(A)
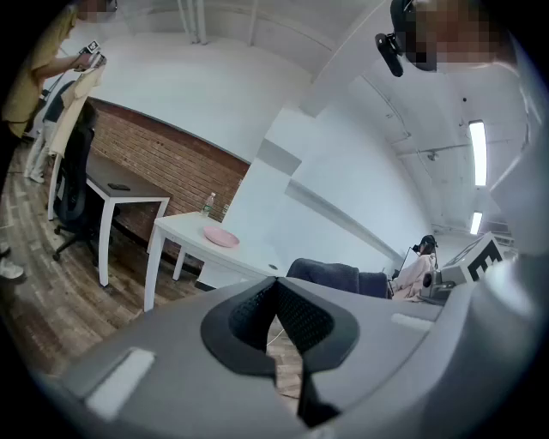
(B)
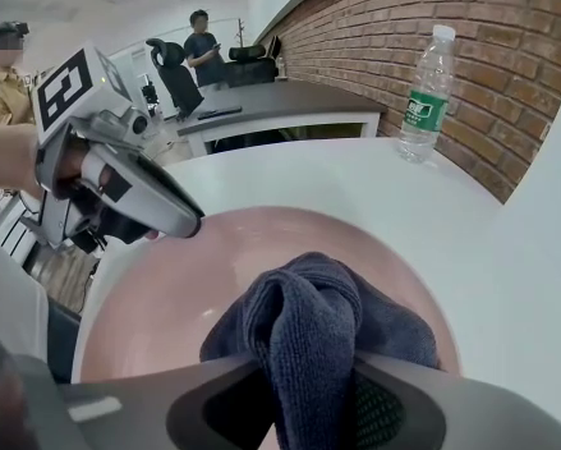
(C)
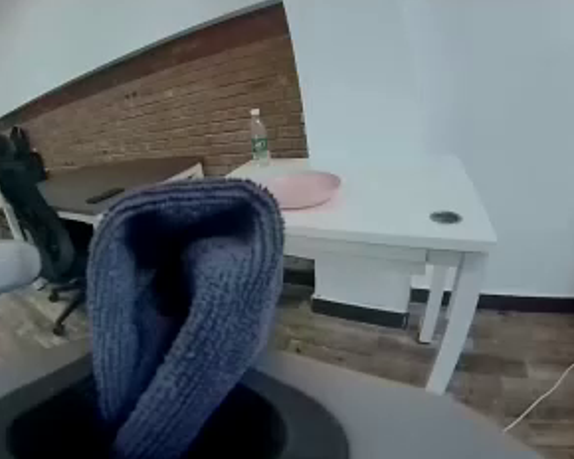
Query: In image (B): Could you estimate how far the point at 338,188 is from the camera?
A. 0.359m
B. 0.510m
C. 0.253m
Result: C
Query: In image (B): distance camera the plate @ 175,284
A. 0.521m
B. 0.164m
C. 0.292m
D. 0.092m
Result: B
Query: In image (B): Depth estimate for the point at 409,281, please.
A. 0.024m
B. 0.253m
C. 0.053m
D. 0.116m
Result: D
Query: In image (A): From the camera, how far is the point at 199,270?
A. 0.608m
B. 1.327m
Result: B
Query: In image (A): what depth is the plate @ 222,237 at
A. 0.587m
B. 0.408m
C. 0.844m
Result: C
